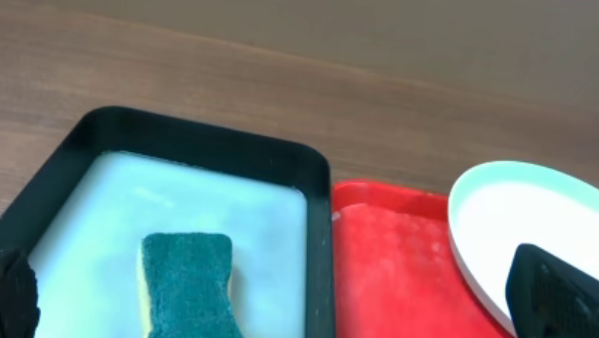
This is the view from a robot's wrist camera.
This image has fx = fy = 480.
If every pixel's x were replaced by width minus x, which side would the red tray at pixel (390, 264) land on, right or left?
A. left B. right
A.
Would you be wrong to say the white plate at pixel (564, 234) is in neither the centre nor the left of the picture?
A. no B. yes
A.
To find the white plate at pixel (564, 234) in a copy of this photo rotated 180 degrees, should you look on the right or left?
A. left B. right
A.
